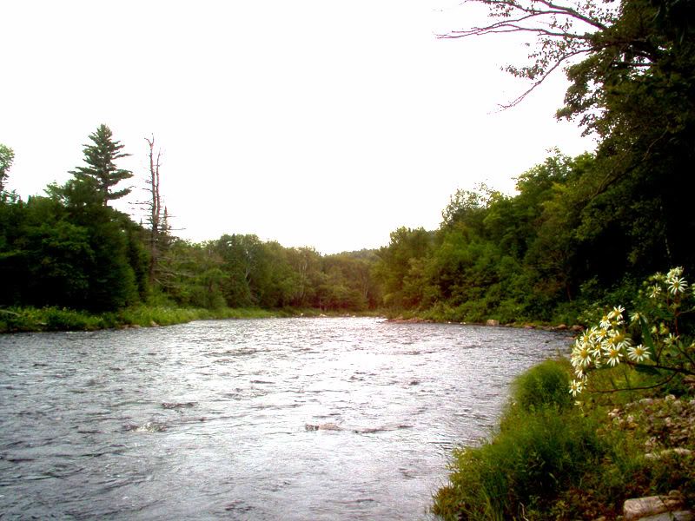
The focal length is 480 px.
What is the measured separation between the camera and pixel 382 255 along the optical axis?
57.1m

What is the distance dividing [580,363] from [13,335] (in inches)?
893

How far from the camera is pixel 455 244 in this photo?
1957 inches

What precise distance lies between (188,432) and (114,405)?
2153 mm

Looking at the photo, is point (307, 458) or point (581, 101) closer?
point (307, 458)

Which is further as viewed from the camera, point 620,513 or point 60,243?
point 60,243

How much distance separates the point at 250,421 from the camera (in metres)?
6.96

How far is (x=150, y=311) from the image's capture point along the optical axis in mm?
33406

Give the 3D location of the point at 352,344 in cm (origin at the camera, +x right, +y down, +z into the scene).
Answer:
(20, 357, 2041)

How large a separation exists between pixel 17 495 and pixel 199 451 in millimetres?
1768

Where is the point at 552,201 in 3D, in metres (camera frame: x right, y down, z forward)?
(14.61, -4.25, 34.19)

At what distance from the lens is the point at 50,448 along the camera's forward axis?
5590 millimetres

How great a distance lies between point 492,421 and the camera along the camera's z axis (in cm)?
676

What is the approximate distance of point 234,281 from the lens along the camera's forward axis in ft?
241

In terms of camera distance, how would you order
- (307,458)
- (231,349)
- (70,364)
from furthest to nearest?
(231,349) > (70,364) > (307,458)

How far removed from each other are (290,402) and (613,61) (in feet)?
30.9

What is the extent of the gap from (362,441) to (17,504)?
11.7 feet

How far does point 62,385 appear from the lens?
30.6 feet

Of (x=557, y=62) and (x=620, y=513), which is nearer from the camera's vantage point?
(x=620, y=513)

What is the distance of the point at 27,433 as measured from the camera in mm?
6141

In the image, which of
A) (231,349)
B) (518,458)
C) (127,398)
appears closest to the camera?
(518,458)

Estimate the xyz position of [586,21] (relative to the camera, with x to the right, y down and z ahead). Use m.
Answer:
(4.58, -4.58, 9.16)

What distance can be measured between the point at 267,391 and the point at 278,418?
2.14m
